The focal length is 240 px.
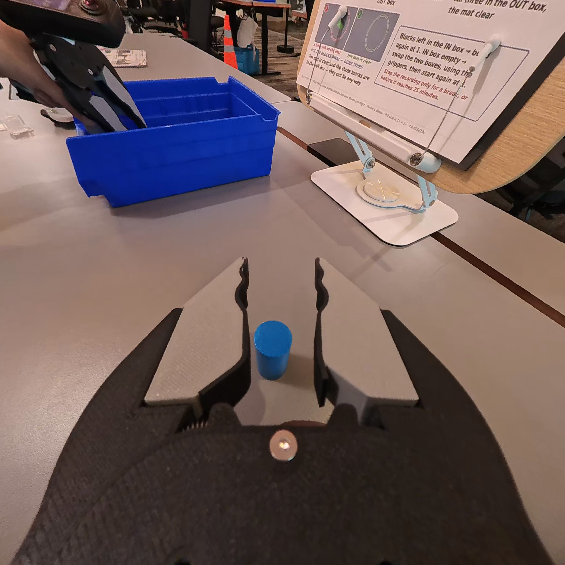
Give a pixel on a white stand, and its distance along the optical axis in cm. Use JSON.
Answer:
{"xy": [385, 212], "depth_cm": 38.6}

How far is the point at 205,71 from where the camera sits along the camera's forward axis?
2.861 ft

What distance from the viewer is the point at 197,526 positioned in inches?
1.56

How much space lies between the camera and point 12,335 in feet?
0.755

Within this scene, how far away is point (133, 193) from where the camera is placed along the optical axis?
352 mm

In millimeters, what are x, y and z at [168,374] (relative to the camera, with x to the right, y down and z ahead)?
(-33, 26, 68)

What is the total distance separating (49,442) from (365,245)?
1.246 ft

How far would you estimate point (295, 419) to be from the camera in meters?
0.200

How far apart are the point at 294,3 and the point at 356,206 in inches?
277.19

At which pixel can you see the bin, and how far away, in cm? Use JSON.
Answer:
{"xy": [171, 162], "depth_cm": 34.2}

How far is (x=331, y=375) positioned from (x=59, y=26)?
427 millimetres

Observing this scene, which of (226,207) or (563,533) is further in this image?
(226,207)

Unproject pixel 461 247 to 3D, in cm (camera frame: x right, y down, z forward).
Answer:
(26.4, -5.1, 34.9)

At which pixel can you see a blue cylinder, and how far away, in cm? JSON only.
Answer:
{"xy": [272, 348], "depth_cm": 17.5}

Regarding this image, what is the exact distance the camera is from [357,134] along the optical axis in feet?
0.937

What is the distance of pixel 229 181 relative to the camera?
0.413 metres

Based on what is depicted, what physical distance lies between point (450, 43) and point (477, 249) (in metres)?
0.253

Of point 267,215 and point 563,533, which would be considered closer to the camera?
point 563,533

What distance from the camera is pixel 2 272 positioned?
0.903 ft

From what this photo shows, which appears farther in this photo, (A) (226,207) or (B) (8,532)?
(A) (226,207)

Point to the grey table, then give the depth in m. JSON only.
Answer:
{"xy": [122, 290], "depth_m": 0.269}
